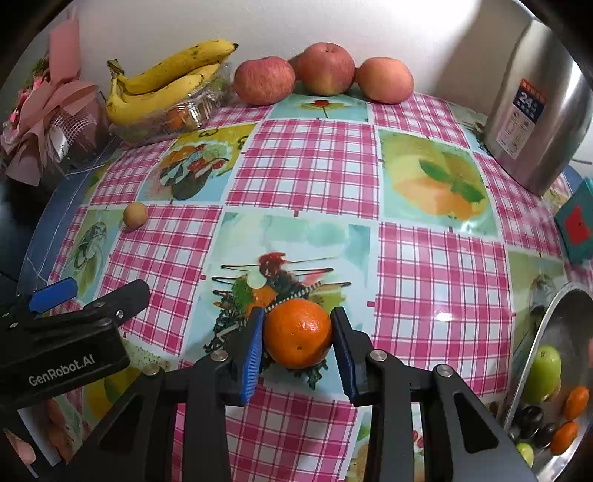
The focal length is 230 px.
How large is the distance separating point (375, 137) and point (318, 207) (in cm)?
10.6

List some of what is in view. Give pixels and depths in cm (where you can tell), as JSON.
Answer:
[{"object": "teal box", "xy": [578, 222]}, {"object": "steel thermos", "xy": [537, 104]}, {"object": "steel bowl", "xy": [540, 335]}, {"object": "orange mandarin", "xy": [298, 333], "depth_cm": 10.5}]

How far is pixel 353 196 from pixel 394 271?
66mm

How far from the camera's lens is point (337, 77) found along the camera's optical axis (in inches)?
8.36

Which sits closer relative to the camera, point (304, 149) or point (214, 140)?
point (304, 149)

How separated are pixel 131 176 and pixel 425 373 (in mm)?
336

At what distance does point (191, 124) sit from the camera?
234 millimetres

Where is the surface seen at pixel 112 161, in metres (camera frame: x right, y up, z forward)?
(-0.300, 0.153, 0.259)

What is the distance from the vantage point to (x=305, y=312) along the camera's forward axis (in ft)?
0.362

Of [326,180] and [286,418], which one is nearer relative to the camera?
[286,418]

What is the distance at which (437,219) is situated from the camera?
0.153 metres

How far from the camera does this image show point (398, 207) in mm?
160

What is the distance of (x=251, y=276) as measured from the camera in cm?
15.4

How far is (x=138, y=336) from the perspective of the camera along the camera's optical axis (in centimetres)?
14.2

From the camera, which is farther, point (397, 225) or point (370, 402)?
point (397, 225)

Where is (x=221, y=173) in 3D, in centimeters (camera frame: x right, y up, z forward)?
(-6.9, 7.6, 19.6)

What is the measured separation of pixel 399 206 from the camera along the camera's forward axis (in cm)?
16.1

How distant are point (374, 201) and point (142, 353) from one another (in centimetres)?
21.8
